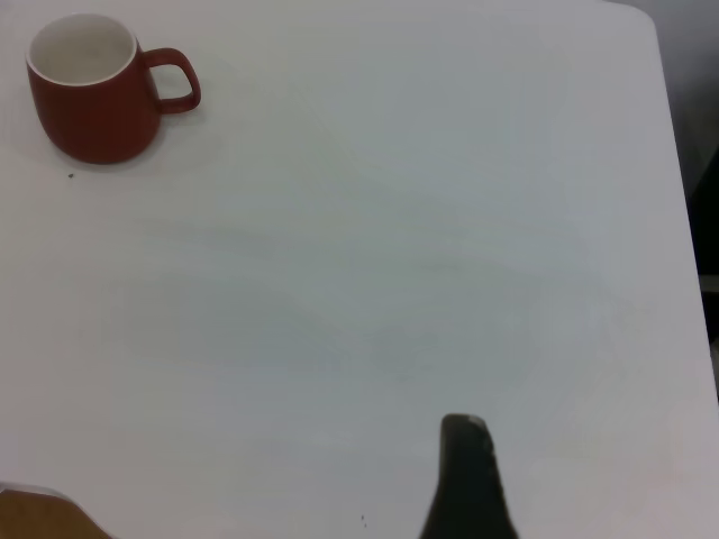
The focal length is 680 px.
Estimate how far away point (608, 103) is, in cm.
64.6
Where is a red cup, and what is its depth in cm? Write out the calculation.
Position in the image: (97, 96)
Opposite edges: (44, 130), (142, 48)
Apparent span = √((142 − 44)² + (130 − 48)²) = 128 px
Real span ≈ 10.2 cm
Depth = focal length × real span / apparent span = 680 × 10.2 / 128 = 54.2 cm
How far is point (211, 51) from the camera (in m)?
0.644
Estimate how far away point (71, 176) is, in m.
0.561
